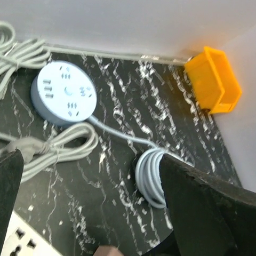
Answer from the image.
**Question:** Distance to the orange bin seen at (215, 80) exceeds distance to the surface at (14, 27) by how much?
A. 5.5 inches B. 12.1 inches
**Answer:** B. 12.1 inches

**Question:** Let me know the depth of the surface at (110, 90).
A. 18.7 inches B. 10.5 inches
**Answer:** A. 18.7 inches

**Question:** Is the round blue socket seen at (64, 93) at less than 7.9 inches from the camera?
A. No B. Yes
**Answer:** A. No

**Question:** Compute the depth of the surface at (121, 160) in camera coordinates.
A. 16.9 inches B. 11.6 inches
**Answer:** A. 16.9 inches

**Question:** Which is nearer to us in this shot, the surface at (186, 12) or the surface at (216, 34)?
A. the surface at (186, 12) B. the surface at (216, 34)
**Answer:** A. the surface at (186, 12)

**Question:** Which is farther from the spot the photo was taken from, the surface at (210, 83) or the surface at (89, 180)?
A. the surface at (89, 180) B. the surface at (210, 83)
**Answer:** B. the surface at (210, 83)

